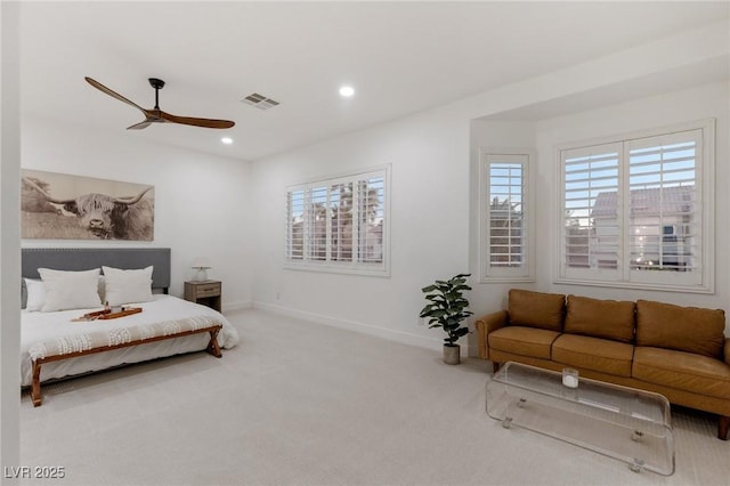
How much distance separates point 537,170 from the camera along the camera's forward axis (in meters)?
3.95

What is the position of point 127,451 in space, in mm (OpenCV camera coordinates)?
(-1470, 1286, 2113)

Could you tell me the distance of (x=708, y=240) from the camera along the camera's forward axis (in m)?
3.00

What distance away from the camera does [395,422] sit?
8.11 feet

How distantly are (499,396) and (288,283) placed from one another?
4.03 m

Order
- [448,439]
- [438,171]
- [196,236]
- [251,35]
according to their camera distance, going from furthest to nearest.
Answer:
[196,236]
[438,171]
[251,35]
[448,439]

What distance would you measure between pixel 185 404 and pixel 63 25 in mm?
3046

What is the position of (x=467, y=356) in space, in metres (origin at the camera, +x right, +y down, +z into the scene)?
(1.16, 1.29, 3.90)

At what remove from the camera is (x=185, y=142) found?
544 cm

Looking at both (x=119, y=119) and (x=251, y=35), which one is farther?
(x=119, y=119)

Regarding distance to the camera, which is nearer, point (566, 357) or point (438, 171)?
point (566, 357)

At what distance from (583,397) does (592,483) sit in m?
0.52

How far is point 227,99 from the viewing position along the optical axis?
3895 millimetres

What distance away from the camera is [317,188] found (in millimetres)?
5559

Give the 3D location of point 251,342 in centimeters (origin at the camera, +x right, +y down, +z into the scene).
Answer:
(-145, 127, 436)

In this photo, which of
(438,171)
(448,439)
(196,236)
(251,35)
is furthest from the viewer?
(196,236)

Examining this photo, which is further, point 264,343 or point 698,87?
point 264,343

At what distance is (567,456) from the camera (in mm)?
2104

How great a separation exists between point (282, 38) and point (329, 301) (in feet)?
12.0

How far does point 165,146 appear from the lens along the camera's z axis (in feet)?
18.3

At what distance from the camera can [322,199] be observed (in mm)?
5488

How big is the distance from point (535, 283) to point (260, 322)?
4.00 m

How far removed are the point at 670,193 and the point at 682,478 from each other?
242cm
